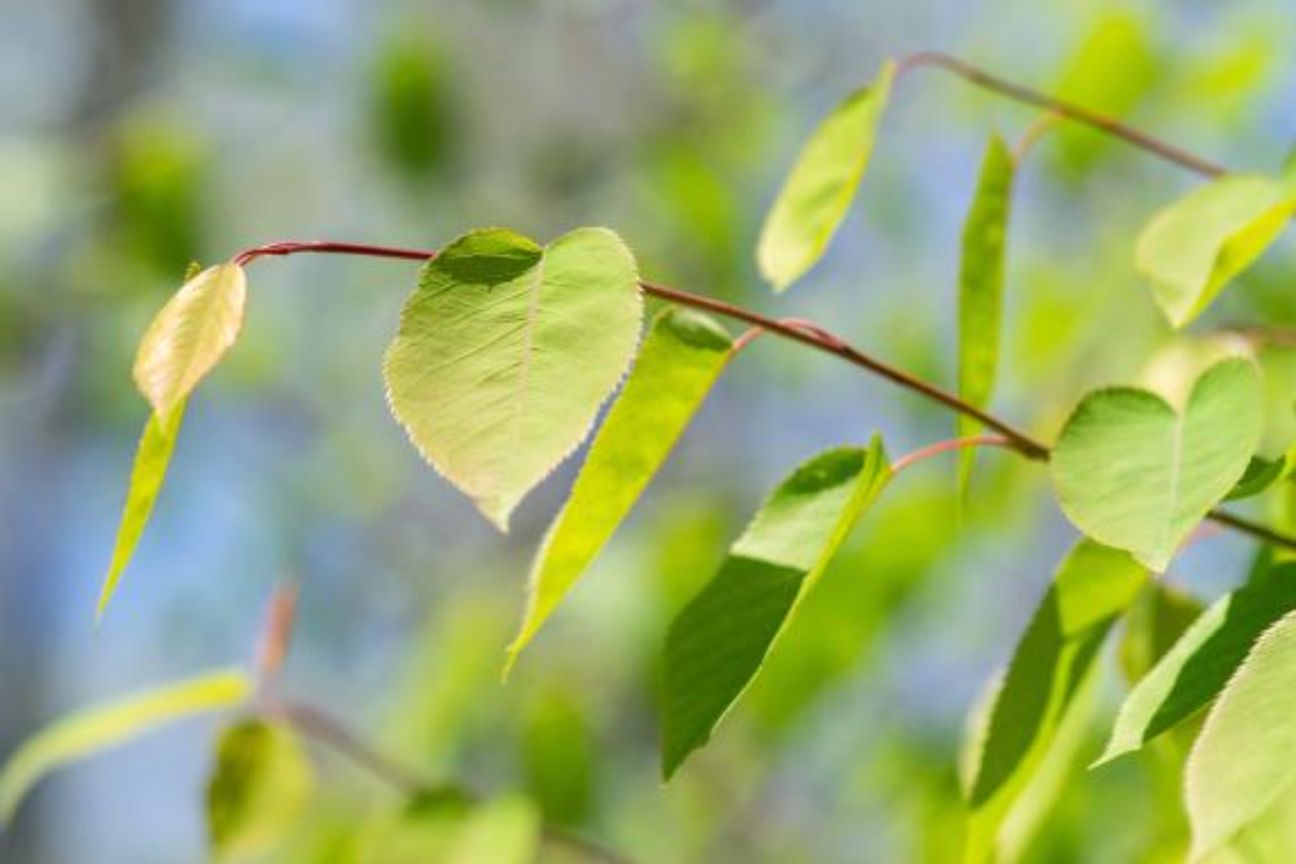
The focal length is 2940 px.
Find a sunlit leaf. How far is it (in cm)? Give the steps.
Location: (985, 285)
Endpoints: (962, 485), (994, 139)
Apparent span = √((994 - 962)² + (485 - 139)²) = 347 px
Physical span ≈ 5.5 cm
Depth = focal length · physical span / apparent span = 2940 · 5.5 / 347 = 46.6 cm
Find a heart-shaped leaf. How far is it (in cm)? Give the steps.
Location: (512, 355)
Endpoints: (442, 471), (592, 228)
Apparent span = √((592 - 442)² + (471 - 228)²) = 286 px
Physical span ≈ 3.5 cm
Depth = focal length · physical span / apparent span = 2940 · 3.5 / 286 = 36.0 cm
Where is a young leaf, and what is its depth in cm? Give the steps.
Location: (628, 453)
Endpoints: (510, 662), (705, 321)
Apparent span = √((705 - 510)² + (662 - 321)²) = 393 px
Physical span ≈ 5.3 cm
Depth = focal length · physical span / apparent span = 2940 · 5.3 / 393 = 39.6 cm
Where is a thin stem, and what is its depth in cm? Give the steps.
Location: (1062, 110)
Endpoints: (908, 55), (1226, 171)
Apparent span = √((1226 - 908)² + (171 - 55)²) = 338 px
Physical span ≈ 5.9 cm
Depth = focal length · physical span / apparent span = 2940 · 5.9 / 338 = 51.3 cm
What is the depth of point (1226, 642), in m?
0.382
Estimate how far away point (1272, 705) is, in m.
0.338
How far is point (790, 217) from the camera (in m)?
0.483
